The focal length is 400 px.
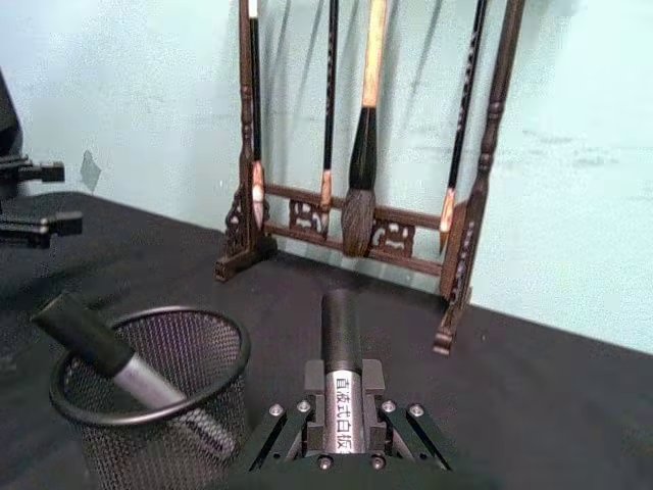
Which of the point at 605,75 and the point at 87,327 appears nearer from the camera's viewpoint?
the point at 87,327

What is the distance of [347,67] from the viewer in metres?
0.416

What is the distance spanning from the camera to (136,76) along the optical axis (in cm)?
59.1

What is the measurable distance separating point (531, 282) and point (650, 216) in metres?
0.109

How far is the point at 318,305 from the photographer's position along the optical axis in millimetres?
415

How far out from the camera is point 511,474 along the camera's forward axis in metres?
0.243

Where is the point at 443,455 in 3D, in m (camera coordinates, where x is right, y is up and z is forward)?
(0.035, -0.062, 0.116)

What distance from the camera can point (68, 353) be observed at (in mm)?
192

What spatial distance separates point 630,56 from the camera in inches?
11.79

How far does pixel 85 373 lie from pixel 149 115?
0.505 m

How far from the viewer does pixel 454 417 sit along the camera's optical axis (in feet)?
0.929

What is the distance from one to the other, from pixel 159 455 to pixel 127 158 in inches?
23.86

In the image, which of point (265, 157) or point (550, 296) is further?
point (265, 157)

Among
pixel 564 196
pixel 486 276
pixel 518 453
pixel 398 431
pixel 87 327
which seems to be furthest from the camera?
pixel 486 276

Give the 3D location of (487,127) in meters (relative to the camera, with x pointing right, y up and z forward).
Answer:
(0.128, 0.093, 0.314)

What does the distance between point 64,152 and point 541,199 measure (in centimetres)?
81.3

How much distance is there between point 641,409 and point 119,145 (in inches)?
29.20

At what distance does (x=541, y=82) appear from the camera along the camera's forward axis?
1.093ft

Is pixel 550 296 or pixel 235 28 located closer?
pixel 550 296

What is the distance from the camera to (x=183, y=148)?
23.15 inches

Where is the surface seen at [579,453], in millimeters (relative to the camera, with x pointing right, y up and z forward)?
(165, -135, 257)

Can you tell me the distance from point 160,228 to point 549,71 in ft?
1.718

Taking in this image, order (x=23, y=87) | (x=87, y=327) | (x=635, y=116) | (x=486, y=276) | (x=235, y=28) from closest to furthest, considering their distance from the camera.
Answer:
(x=87, y=327) → (x=635, y=116) → (x=486, y=276) → (x=235, y=28) → (x=23, y=87)
